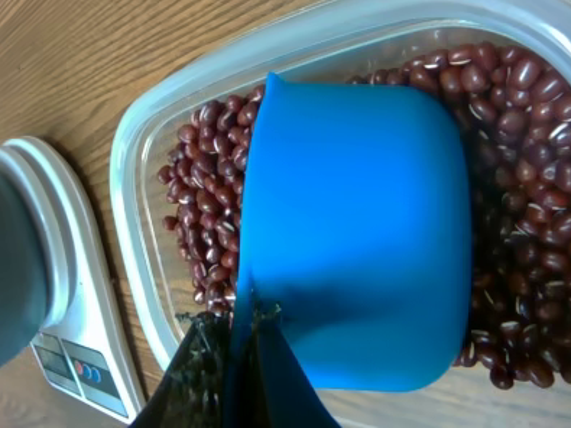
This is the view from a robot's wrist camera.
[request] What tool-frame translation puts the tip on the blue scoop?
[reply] right 2.3 cm; up 1.4 cm; forward 1.2 cm
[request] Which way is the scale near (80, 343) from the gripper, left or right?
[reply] left
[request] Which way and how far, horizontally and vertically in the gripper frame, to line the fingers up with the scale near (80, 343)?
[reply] left 12.6 cm; down 19.4 cm
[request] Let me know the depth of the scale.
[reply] about 34.8 cm
